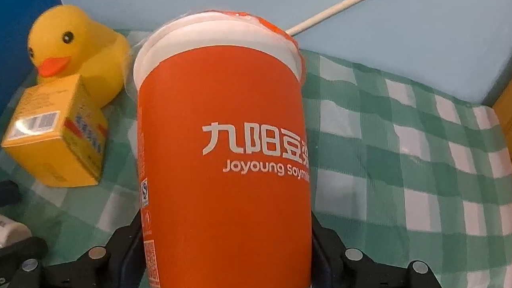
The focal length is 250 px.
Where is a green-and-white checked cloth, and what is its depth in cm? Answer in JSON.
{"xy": [410, 177], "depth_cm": 14.3}
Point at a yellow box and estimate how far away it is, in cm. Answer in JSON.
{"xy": [56, 132], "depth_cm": 10.4}
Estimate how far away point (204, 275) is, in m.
0.063
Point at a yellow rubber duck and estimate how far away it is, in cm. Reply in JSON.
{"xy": [67, 44], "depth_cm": 12.6}
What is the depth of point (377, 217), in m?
0.129
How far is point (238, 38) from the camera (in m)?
0.084
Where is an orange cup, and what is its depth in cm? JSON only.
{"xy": [224, 168], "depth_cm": 7.1}
